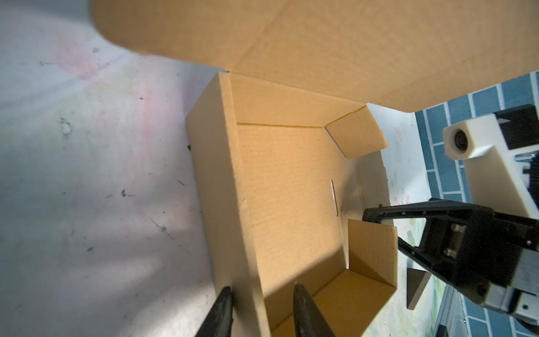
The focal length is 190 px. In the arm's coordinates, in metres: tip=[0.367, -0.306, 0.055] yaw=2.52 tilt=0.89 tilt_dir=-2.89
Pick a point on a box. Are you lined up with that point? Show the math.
Box: at (283, 129)
Where the gripper would land if lowered straight down: (227, 271)
Error right in the image ~ 0.049 m
Error up in the image ~ 0.104 m
Image right, in the arm's axes = (cos(yaw), sin(yaw)) = (cos(2.52), sin(2.52)) = (-0.813, 0.582)
Image up, in the arm's axes = (-sin(yaw), cos(yaw)) = (-0.582, -0.813)
Move = error right * image right + error up * image up = 0.049 * (-0.813, 0.582) + 0.104 * (-0.582, -0.813) = (-0.100, -0.056) m
Target = tip + move = (0.367, -0.306) + (-0.100, -0.056) = (0.267, -0.362) m
Length of the move = sqrt((-0.100)**2 + (-0.056)**2) = 0.115 m
Lined up (within 0.02 m)? 0.115 >= 0.02, so no
